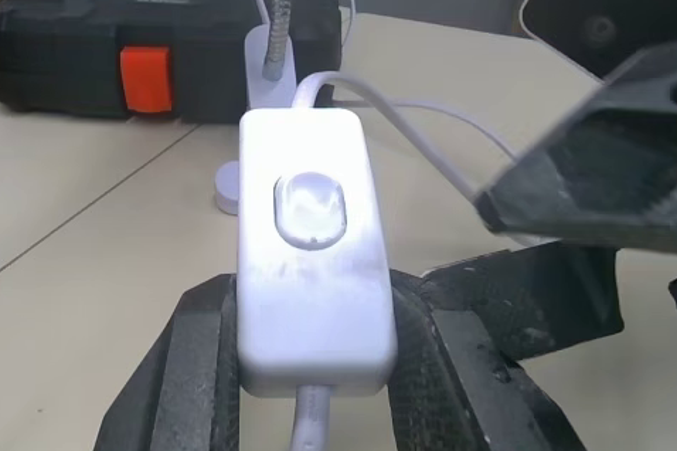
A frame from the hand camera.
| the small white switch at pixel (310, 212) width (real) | 1.1cm |
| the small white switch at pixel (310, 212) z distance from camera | 8.6cm |
